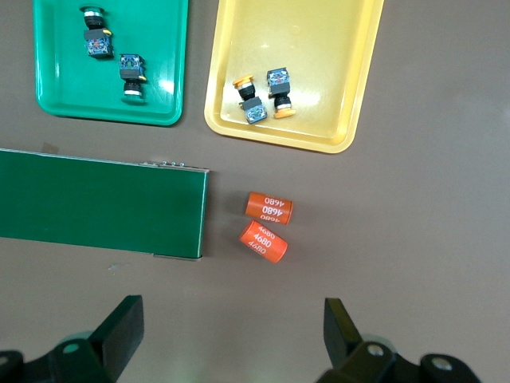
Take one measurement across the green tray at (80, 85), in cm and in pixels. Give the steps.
Real size ≈ 25.4 cm
Opposite edges: (35, 62), (184, 62)
Size in pixels = 184 - 35 = 149 px
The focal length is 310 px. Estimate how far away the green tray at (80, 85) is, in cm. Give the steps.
Distance = focal length * real size / size in pixels = 310 * 25.4 / 149 = 52.8 cm
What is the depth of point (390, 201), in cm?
58.8
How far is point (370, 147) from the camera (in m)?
0.57
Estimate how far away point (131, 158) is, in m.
0.57
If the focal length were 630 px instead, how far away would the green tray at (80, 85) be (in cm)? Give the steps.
Distance = focal length * real size / size in pixels = 630 * 25.4 / 149 = 107.4 cm
